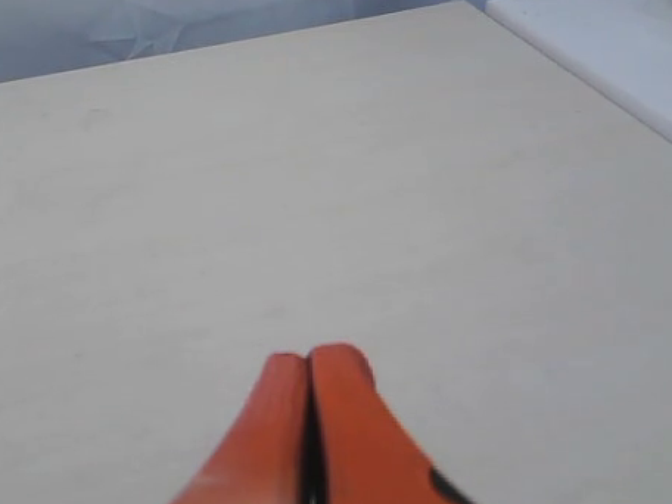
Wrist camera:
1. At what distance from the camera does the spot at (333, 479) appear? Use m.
Close to 0.080 meters.
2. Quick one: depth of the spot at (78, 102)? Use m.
That's 0.569 meters.
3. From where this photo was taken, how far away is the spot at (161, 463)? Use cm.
Depth: 30.9 centimeters.
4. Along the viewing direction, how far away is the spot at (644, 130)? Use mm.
I'd say 491 millimeters.
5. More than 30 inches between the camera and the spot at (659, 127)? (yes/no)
No
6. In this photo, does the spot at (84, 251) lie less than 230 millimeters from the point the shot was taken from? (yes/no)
No
